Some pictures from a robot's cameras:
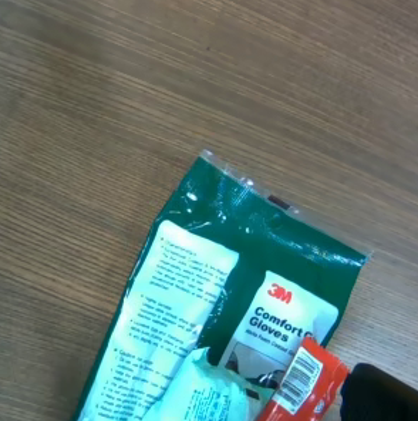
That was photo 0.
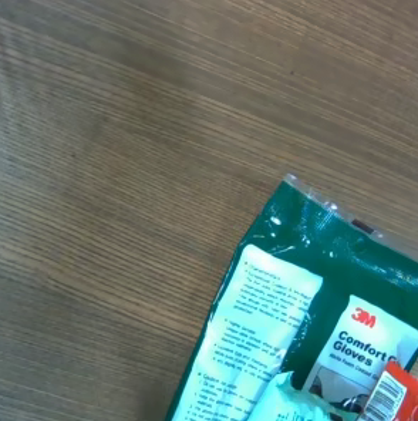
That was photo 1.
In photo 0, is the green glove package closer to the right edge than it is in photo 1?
no

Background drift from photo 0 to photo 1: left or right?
right

